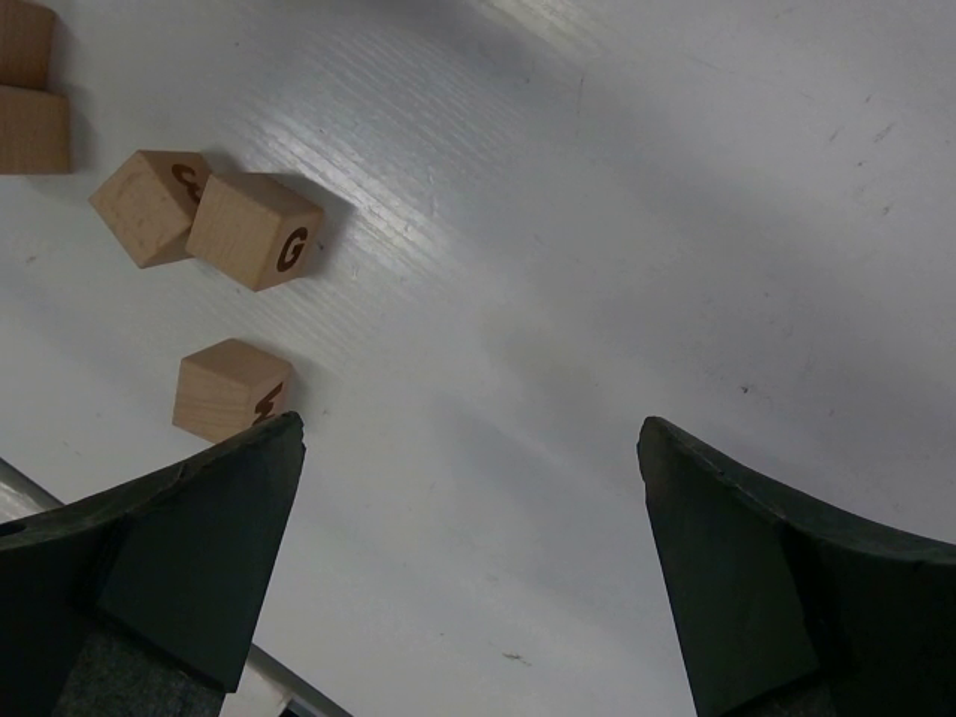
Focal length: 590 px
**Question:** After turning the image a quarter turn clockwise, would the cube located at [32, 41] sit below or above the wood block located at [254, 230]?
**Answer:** Above

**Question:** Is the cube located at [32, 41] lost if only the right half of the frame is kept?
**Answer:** Yes

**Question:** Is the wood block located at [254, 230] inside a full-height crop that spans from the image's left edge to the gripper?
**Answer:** Yes

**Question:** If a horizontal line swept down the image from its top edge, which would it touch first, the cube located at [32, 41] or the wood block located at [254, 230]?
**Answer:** The cube

